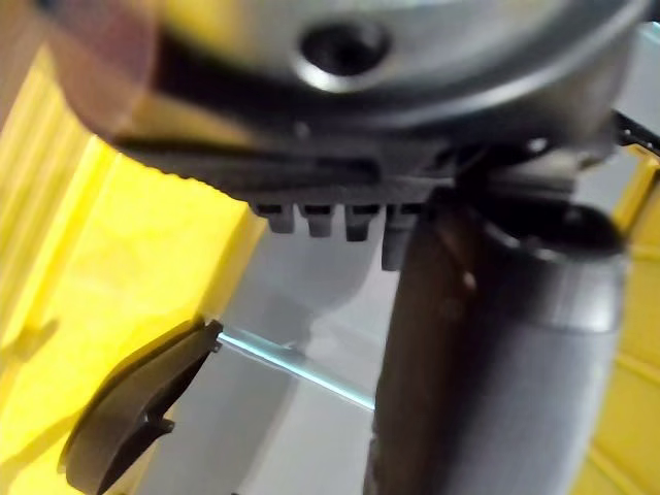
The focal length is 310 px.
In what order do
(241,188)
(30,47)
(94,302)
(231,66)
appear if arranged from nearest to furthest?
(231,66)
(241,188)
(30,47)
(94,302)

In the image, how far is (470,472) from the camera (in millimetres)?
54

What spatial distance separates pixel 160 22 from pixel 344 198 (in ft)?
0.141

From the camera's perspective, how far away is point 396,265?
116mm

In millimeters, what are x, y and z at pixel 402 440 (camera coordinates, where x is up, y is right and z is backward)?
(-37, 12, -64)

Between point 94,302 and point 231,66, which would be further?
point 94,302

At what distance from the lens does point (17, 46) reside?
0.385 feet

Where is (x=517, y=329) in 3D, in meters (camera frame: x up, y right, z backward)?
(-0.010, 0.026, -0.046)

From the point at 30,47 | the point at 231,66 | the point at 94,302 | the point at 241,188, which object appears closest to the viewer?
the point at 231,66

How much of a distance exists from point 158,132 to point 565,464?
8.7cm

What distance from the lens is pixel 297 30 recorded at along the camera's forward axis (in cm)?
4.1

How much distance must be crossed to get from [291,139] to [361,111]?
1.2cm

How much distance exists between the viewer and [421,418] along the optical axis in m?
0.059

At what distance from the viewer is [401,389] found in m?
0.065

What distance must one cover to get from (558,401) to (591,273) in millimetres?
21

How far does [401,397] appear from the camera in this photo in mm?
65

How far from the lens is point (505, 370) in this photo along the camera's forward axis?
48 mm

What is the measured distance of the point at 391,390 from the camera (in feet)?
0.225

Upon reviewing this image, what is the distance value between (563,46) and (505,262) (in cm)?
3.1

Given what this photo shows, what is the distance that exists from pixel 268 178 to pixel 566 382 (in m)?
0.062

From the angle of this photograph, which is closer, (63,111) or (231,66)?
(231,66)

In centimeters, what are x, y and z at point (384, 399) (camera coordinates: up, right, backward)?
(-3.2, 0.9, -7.2)
